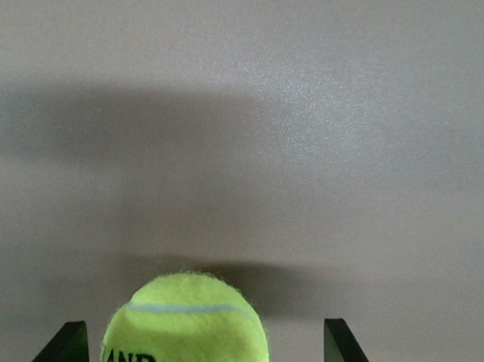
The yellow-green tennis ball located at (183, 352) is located 3.2 cm from the end effector's fingertips.
